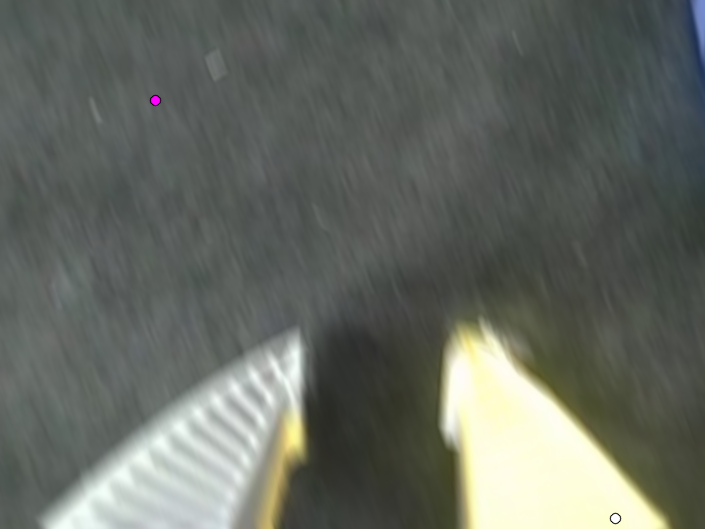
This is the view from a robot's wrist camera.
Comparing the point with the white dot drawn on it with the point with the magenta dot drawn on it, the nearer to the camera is the point with the white dot drawn on it.
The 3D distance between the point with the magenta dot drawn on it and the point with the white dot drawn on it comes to four inches.
